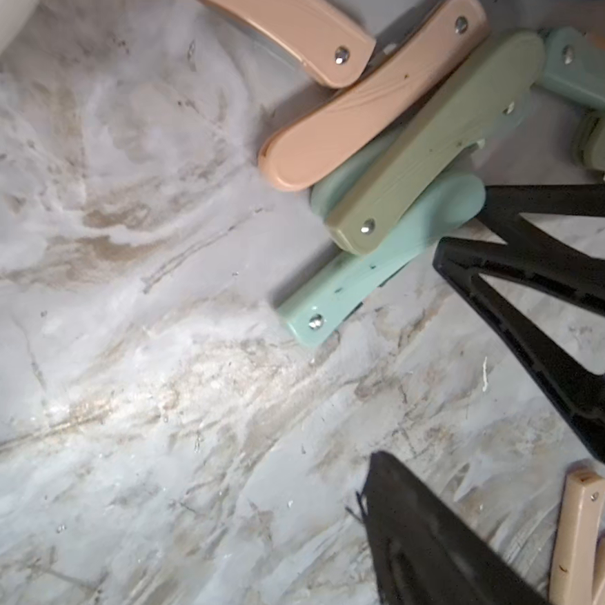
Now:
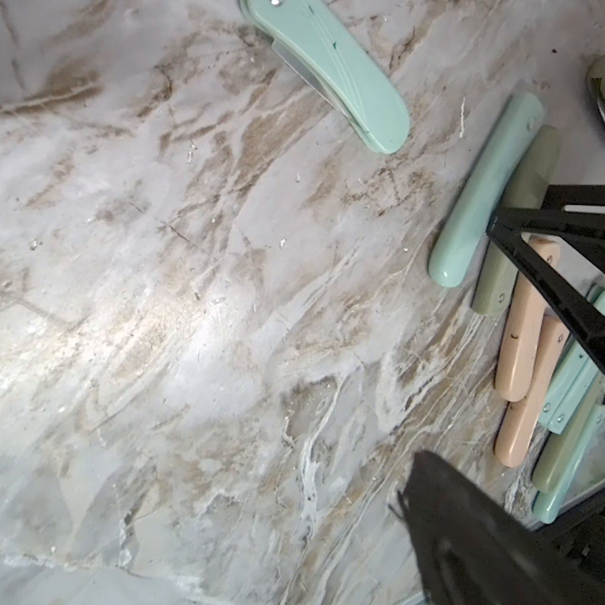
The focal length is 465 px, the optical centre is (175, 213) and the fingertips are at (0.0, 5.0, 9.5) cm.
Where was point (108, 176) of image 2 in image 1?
[122, 471]
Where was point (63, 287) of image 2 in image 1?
[84, 557]
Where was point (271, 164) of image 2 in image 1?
[276, 442]
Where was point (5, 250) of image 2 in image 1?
[35, 535]
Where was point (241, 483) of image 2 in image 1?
out of view
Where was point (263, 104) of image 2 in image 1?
[267, 396]
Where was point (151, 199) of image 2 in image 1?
[161, 483]
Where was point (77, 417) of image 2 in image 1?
out of view
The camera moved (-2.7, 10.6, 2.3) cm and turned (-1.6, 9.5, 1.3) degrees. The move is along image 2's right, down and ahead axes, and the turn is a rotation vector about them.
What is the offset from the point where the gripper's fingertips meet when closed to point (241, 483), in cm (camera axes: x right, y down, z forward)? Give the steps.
In image 1: out of view, so can't triangulate
Depth by eye ≈ 22.7 cm
Right of the camera ≈ 3.3 cm
Down from the camera ≈ 12.3 cm
Offset = (right, down, depth) - fingertips = (3.3, 12.3, 22.7) - (0.0, 5.0, 9.5) = (3.3, 7.3, 13.2) cm
Is that point where the fingertips would close? no
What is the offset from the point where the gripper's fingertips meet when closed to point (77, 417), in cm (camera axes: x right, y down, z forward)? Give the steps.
In image 1: out of view, so can't triangulate
Depth by eye ≈ 18.2 cm
Right of the camera ≈ -3.8 cm
Down from the camera ≈ 7.5 cm
Offset = (right, down, depth) - fingertips = (-3.8, 7.5, 18.2) - (0.0, 5.0, 9.5) = (-3.8, 2.5, 8.7) cm
Is that point where the fingertips would close? no
